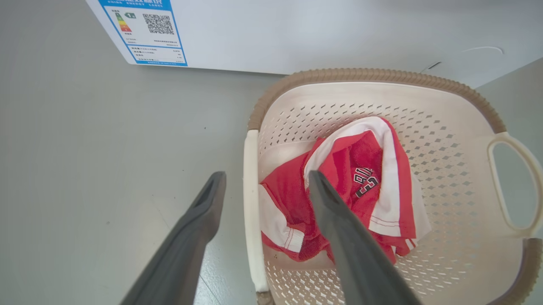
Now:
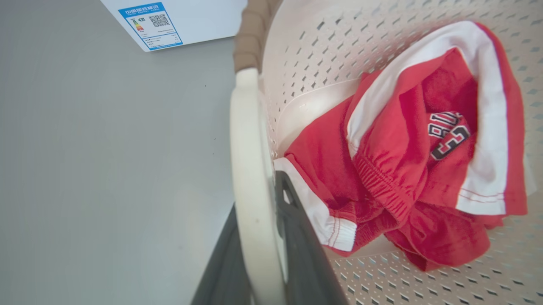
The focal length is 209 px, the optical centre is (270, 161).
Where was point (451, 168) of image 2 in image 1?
moved
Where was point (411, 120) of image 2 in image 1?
moved
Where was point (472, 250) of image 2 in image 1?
out of view
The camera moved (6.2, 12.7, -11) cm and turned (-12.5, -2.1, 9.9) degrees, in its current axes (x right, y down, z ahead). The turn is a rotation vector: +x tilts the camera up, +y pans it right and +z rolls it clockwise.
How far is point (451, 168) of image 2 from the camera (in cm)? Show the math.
Same point in image 1: it moved, so can't triangulate
Estimated depth: about 16.1 cm
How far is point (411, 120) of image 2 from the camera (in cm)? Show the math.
Same point in image 1: it moved, so can't triangulate
Estimated depth: about 15.6 cm
